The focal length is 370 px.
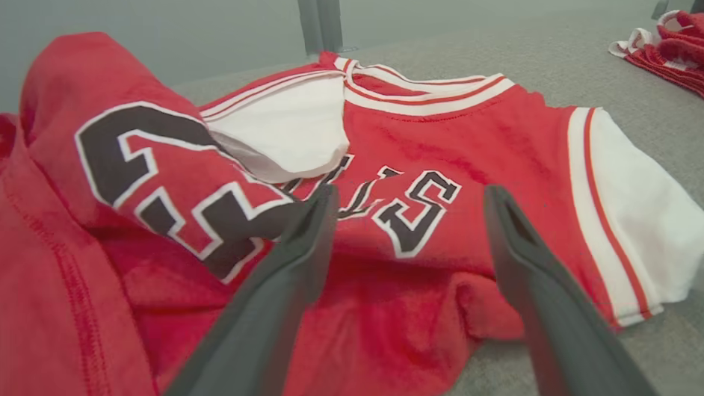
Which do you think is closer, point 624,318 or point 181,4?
point 624,318

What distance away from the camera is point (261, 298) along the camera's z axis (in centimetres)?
7.5

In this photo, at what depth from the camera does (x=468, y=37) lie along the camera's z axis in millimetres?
379

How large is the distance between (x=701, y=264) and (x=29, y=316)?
25.3cm

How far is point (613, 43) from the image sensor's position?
0.33 m

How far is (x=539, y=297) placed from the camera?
0.223 feet

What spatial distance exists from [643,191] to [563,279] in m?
0.14

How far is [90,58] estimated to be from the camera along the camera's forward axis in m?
0.19

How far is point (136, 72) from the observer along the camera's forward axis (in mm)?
190

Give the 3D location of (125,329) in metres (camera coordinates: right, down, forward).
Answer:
(-0.077, 0.045, 0.136)

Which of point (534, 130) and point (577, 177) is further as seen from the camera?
point (534, 130)

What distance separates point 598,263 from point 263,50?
2.013 feet

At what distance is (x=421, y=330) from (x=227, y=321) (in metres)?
0.09

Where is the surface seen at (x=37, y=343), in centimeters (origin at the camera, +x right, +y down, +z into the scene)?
(-10.4, 4.8, 13.2)

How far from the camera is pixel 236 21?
0.58 metres

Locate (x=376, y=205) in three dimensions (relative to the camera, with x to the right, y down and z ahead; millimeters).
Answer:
(10, 3, 152)

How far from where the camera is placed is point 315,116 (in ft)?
0.82

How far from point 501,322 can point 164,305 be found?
131mm

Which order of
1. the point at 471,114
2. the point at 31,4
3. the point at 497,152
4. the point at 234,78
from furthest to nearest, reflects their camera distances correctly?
the point at 31,4 > the point at 234,78 > the point at 471,114 > the point at 497,152

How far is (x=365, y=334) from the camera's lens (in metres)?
0.14

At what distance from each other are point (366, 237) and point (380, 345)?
0.139ft

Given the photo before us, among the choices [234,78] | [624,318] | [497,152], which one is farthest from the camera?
[234,78]

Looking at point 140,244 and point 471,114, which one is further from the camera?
point 471,114
